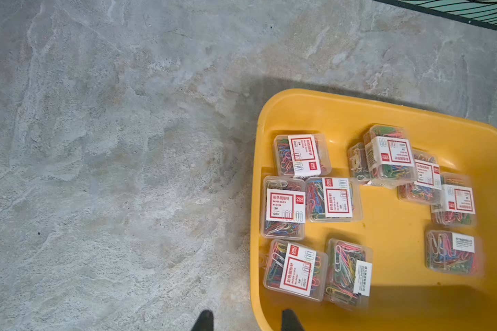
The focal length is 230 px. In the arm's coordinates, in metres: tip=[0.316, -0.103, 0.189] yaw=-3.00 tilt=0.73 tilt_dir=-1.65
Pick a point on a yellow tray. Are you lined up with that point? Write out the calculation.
Yellow tray: at (430, 314)
Going straight down, the gripper lands at: (217, 273)
Gap right in the picture ≈ 0.285 m
Gap up in the picture ≈ -0.055 m
Picture right, in the arm's axes = (cos(yaw), sin(yaw)) = (cos(-3.00), sin(-3.00)) = (-0.990, -0.141)
Picture up, in the arm's axes = (-sin(yaw), cos(yaw)) = (0.141, -0.990)
Move = gap right * picture right + gap up * picture up = 0.285 * (-0.990, -0.141) + (-0.055) * (0.141, -0.990) = (-0.290, 0.014) m
New position = tip + move = (0.316, -0.103) + (-0.290, 0.014) = (0.026, -0.089) m
Length of the move = sqrt((-0.290)^2 + 0.014^2) = 0.290 m
Lined up (within 0.02 m)? 0.290 >= 0.02, so no
